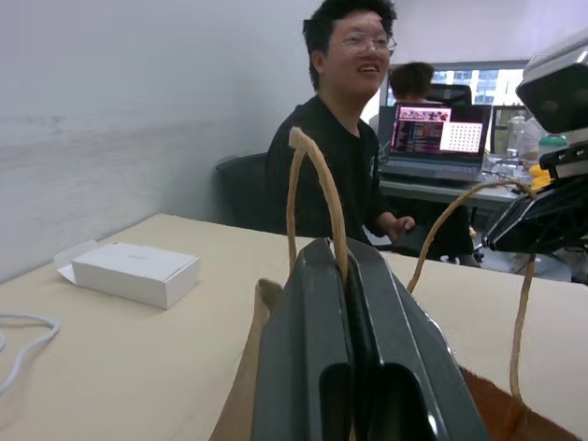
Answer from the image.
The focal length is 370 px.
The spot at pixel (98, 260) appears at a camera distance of 561 millimetres.
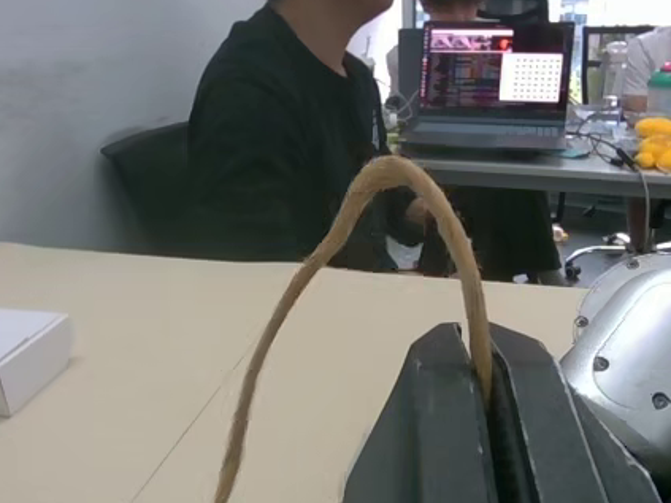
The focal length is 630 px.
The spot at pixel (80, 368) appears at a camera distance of 541 millimetres.
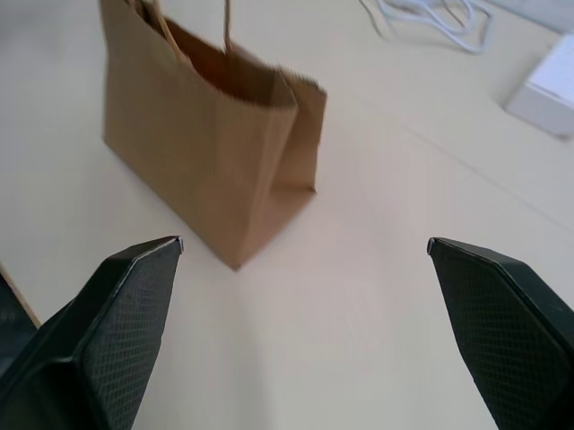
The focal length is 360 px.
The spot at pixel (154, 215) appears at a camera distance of 280 millimetres.
